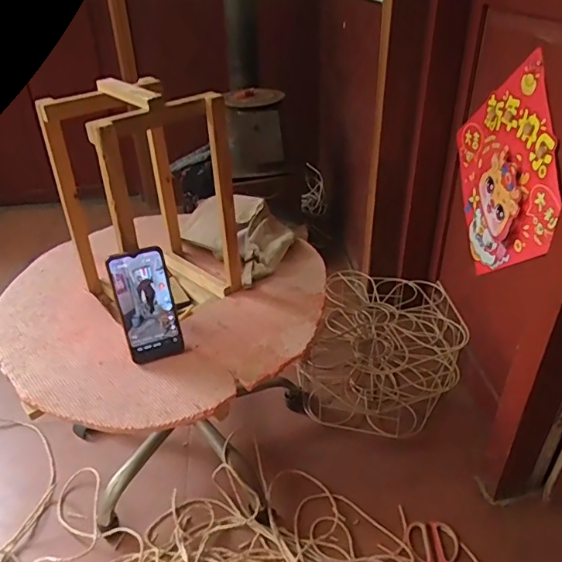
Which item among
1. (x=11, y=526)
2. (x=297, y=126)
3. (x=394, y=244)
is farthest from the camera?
(x=297, y=126)

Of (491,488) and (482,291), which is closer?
(491,488)

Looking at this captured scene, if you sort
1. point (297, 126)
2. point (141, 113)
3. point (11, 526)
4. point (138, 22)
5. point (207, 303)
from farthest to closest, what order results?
1. point (297, 126)
2. point (138, 22)
3. point (11, 526)
4. point (207, 303)
5. point (141, 113)

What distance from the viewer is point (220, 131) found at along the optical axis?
2.169 ft

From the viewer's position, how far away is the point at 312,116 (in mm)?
1782

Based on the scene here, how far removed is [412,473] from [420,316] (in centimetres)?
36.1

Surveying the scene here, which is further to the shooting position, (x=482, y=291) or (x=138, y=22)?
(x=138, y=22)

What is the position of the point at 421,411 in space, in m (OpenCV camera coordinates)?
(0.304, 0.282, 1.067)

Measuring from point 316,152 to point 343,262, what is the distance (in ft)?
1.76

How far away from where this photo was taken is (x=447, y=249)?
3.967 feet

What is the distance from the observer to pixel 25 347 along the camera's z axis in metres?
0.74

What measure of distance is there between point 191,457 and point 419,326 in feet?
1.95

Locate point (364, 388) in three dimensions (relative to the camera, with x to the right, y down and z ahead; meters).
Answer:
(0.188, 0.244, 1.113)

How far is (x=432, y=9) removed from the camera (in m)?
0.87

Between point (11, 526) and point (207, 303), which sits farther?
point (11, 526)

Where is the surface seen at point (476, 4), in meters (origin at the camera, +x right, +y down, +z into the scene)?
(0.313, -0.443, 0.790)

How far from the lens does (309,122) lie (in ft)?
5.95

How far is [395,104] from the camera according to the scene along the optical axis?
103.8 centimetres

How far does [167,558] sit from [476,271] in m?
0.81

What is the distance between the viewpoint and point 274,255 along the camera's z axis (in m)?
0.87

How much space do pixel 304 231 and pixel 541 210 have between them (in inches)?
31.38

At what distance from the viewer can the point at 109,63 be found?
1601 mm

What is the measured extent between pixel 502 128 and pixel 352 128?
0.72m
